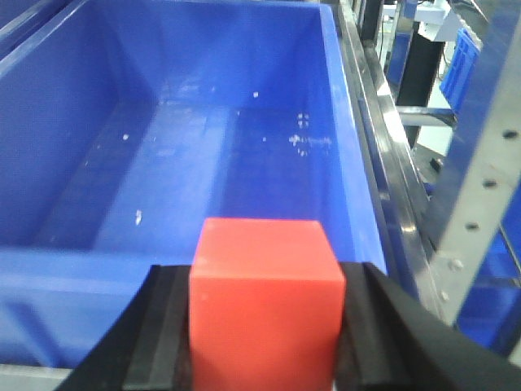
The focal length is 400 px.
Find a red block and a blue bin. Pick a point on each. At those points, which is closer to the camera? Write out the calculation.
Red block: at (269, 281), depth ≈ 8.3 cm
Blue bin: at (155, 117), depth ≈ 64.7 cm
Compare the depths: 8.3 < 64.7
Closer: red block
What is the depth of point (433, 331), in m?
0.076
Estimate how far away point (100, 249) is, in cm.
45.1
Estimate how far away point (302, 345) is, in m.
0.087
